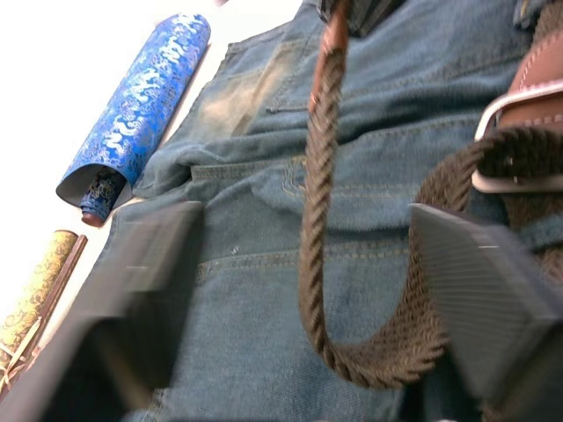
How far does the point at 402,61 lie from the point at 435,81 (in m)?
0.050

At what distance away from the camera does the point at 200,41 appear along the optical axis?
603 millimetres

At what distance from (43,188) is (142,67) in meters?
0.245

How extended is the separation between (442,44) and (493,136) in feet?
0.473

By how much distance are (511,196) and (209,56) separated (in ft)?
1.886

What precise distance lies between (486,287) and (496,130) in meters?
0.075

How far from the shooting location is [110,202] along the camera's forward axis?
0.486 metres

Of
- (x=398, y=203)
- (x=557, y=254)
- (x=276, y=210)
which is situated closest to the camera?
(x=557, y=254)

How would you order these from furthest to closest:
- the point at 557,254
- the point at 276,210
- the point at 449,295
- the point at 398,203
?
the point at 276,210 → the point at 398,203 → the point at 557,254 → the point at 449,295

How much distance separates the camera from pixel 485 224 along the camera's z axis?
0.076m

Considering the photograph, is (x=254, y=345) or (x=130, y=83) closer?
(x=254, y=345)

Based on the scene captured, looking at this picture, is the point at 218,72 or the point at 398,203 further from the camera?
the point at 218,72

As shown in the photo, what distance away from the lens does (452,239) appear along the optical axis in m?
0.082

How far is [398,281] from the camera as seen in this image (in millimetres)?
156

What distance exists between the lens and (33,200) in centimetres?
52.3

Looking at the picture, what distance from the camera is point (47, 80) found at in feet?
1.836

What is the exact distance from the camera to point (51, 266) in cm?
45.6

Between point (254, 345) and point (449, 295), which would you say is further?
point (254, 345)

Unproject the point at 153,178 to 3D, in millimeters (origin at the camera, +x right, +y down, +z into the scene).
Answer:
(-143, -36, 390)

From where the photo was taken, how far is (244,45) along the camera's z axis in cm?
48.4

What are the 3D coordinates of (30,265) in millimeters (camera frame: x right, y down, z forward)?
(-371, 81, 508)

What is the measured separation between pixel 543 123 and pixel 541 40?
5.0 centimetres

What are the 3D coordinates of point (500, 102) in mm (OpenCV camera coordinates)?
(94, -46, 146)
